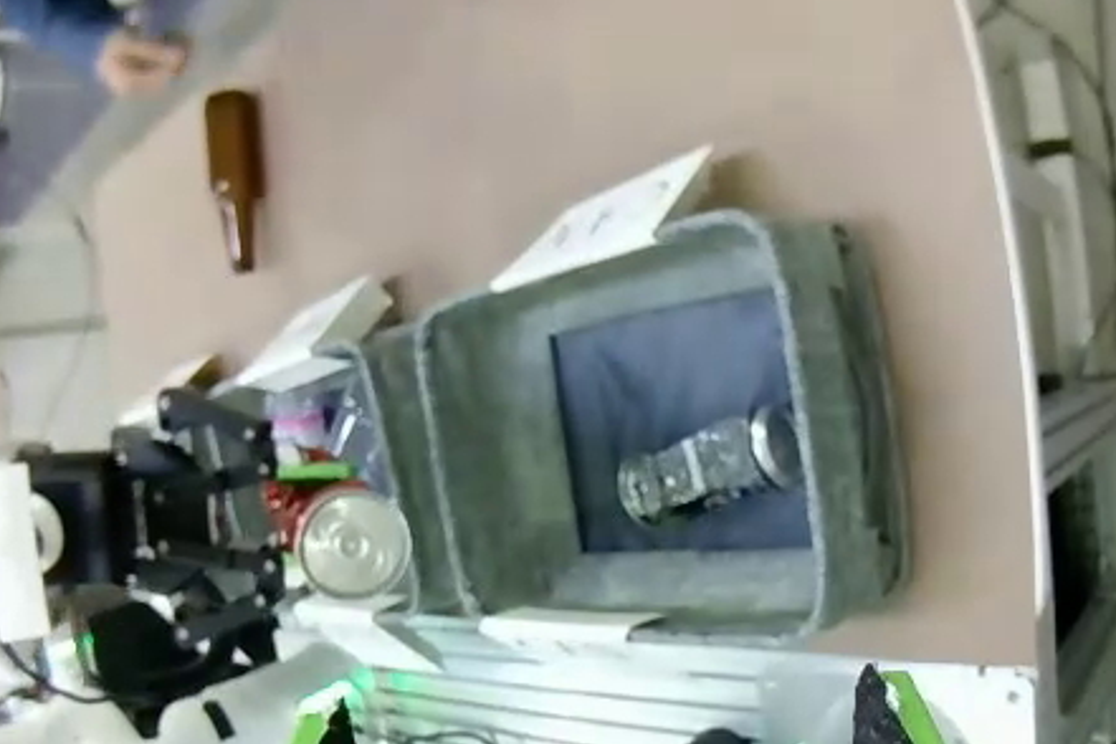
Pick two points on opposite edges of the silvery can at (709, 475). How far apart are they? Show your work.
True size ≈ 4.7 cm
Opposite edges: (699, 431), (717, 504)
Size in pixels = √((717 − 699)² + (504 − 431)²) = 75 px
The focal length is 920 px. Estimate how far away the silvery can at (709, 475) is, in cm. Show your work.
Distance = focal length × true size ÷ size in pixels = 920 × 4.7 ÷ 75 = 57.7 cm
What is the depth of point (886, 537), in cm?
48.6
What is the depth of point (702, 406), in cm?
58.8
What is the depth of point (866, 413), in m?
0.475
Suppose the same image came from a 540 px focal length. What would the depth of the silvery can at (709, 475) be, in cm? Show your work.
Distance = focal length × true size ÷ size in pixels = 540 × 4.7 ÷ 75 = 33.8 cm
